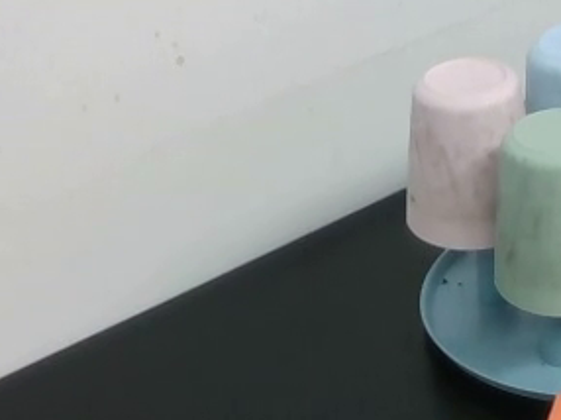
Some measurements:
1. Find the real distance, not the image one, between pixel <430, 367> and pixel <324, 189>.
19.0 centimeters
2. Find the real distance, not the image one, between pixel <416, 397> and pixel <428, 36>.
27.8 centimeters
3. Find the real distance, not the image one, between pixel <175, 242> and pixel <222, 156>.
6.3 centimeters
4. Camera-wise, pixel <428, 36> or pixel <416, 397>, which is closer?
pixel <416, 397>
5. What's the depth of pixel <324, 189> in this frame?
82.0 centimeters
6. Compute the depth of pixel <430, 367> in camera coordinates.
67.1 centimeters
7. distance camera pixel <222, 156>
76.2 centimeters
8. Give me the range from the camera to pixel <175, 242>.
76.9 centimeters
